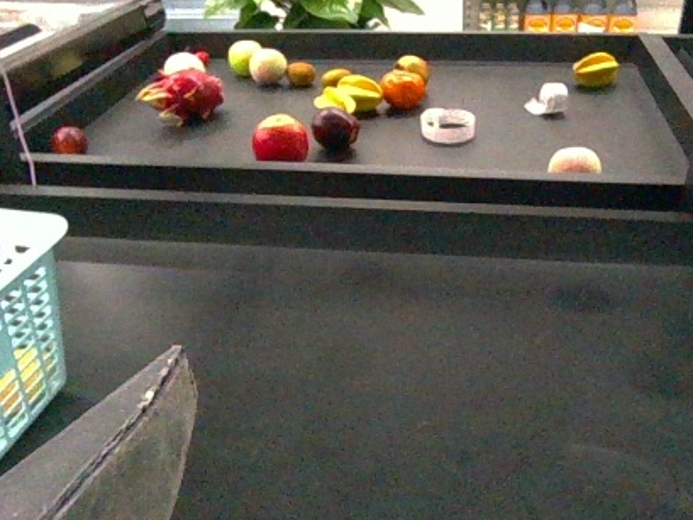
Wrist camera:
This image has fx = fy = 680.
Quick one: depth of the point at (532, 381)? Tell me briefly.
Its depth is about 69.8 centimetres.
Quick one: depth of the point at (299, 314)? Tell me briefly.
Its depth is about 81.5 centimetres.
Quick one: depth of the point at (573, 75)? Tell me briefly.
Its depth is about 142.1 centimetres.
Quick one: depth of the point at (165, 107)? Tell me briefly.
Its depth is about 124.7 centimetres.
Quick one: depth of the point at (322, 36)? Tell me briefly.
Its depth is about 158.9 centimetres.
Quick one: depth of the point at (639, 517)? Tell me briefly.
Its depth is about 56.3 centimetres.
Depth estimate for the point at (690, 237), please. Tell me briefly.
I'd say 81.8 centimetres.
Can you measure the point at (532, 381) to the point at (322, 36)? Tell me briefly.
Roughly 113.8 centimetres in a straight line.
